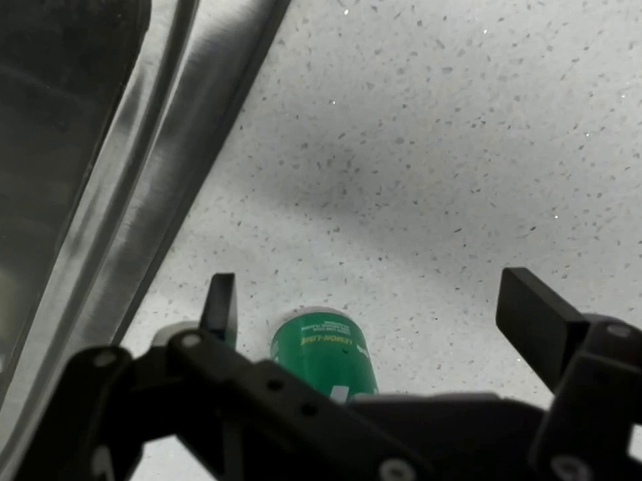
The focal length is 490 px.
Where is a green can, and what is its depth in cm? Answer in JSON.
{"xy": [317, 343], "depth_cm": 25.7}
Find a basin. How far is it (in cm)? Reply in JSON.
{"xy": [41, 111], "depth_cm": 35.1}
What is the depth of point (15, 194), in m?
0.384
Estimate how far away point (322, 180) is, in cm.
24.4
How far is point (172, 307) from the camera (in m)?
0.282
